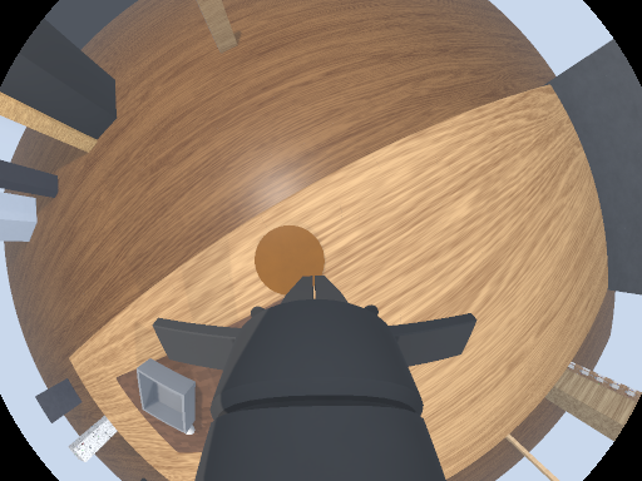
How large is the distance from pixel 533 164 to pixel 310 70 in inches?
47.20

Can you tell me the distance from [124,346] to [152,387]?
0.099 metres

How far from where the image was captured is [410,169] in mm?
305

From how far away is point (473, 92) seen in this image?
1.060 metres

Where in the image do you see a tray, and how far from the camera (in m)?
(164, 398), 0.281 m

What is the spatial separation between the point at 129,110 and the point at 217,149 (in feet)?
3.136

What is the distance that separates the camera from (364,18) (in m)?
1.036

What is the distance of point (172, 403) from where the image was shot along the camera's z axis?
0.923 ft

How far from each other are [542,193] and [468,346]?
0.386 m

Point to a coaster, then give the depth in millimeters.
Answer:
(287, 257), 293 millimeters

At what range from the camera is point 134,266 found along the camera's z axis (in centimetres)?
96.8

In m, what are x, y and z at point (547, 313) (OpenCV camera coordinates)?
(0.559, 0.181, 0.318)

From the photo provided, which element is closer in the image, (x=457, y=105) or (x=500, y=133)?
(x=500, y=133)

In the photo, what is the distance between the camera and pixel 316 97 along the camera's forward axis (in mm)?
1016

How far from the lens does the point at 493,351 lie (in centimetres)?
31.0

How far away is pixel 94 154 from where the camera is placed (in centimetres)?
95.1

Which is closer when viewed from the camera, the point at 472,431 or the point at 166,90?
the point at 472,431

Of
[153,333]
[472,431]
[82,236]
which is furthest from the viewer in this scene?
[82,236]

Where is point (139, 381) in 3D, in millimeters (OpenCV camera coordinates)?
(-318, 248, 239)
